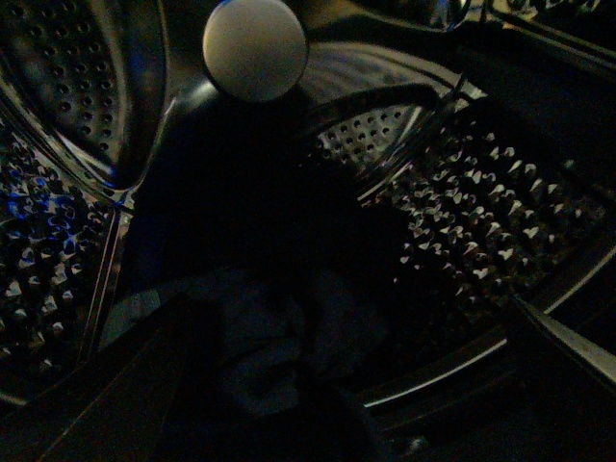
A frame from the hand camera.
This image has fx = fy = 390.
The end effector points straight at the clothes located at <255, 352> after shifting 45 millimeters left and 132 millimeters down.
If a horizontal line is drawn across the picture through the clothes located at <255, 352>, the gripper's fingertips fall above it.
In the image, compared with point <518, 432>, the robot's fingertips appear higher.
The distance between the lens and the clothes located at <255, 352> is 261 millimeters.
